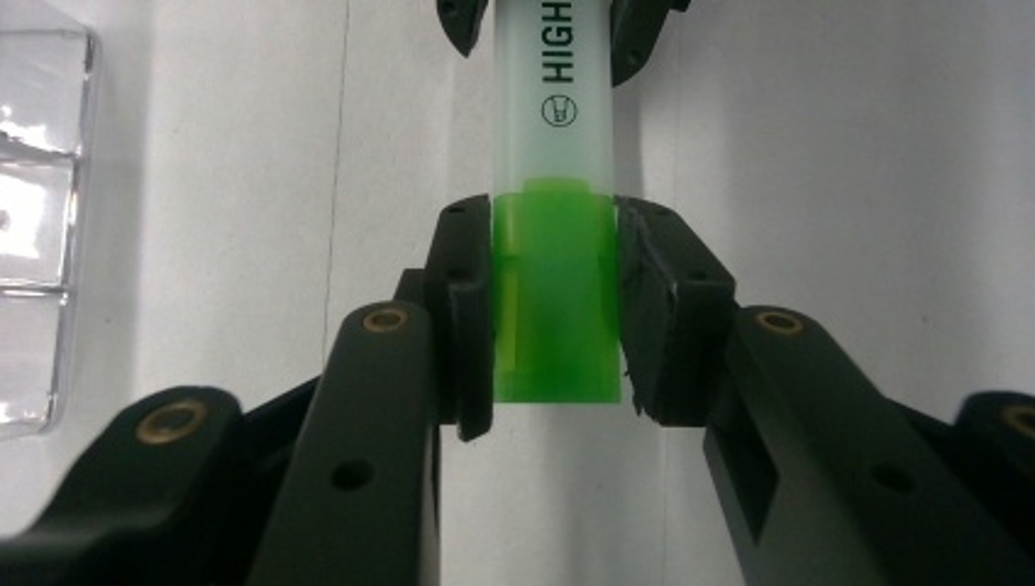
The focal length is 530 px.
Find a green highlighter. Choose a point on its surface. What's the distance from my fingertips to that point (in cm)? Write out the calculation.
Where the fingertips would meet: at (541, 270), depth ≈ 10.8 cm
Green highlighter: at (555, 250), depth ≈ 8.9 cm
Forward = object depth - fingertip depth = 8.9 - 10.8 = -1.9 cm
Right of the fingertips ≈ 0.2 cm
Down from the fingertips ≈ -0.3 cm
Total distance = √(forward² + right² + down²) = √((-1.9)² + 0.2² + (-0.3)²) = 1.9 cm
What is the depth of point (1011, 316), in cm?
11.8
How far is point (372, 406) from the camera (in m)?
0.062
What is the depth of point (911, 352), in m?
0.121
